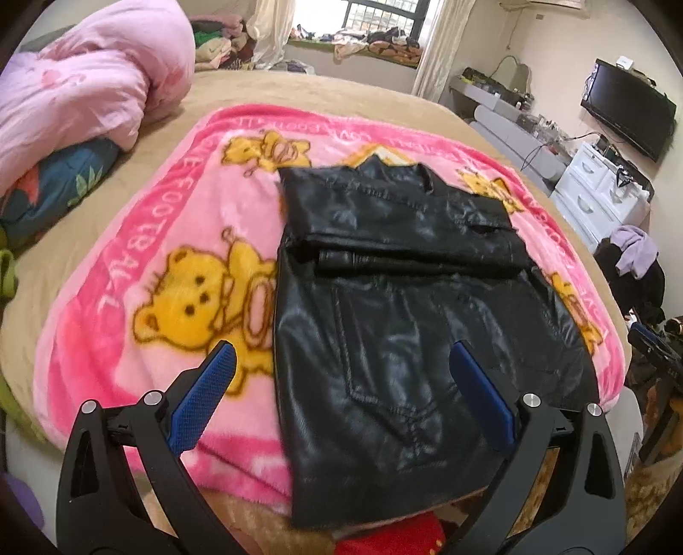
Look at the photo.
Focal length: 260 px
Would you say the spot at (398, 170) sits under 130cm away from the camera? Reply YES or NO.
YES

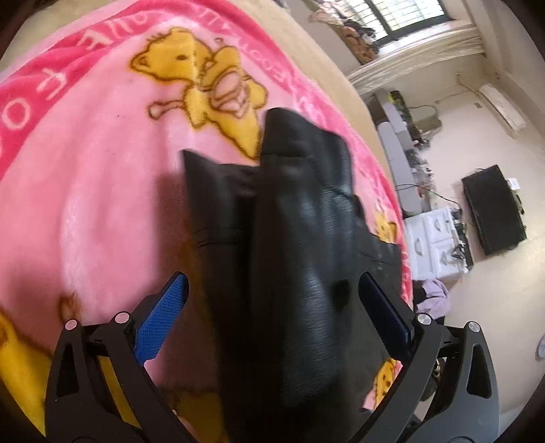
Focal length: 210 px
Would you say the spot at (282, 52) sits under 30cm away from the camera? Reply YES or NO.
NO

